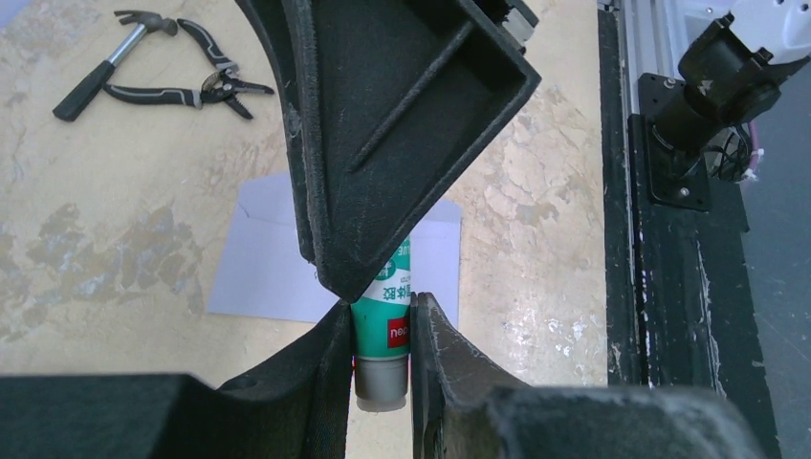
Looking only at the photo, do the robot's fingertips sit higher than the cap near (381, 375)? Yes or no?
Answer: Yes.
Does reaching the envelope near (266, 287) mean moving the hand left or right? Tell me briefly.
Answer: The side of the gripper that the envelope near (266, 287) is on is the left.
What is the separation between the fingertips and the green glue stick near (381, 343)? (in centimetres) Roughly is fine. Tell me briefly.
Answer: From the end effector fingertips to the green glue stick near (381, 343) it is 3cm.
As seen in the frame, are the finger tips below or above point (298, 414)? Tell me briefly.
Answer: The finger tips appear above point (298, 414) in the frame.
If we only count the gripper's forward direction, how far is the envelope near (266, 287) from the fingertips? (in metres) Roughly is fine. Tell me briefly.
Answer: The approach-axis offset between the TCP and the envelope near (266, 287) is 0.13m.
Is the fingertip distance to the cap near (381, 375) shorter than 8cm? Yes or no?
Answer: Yes.
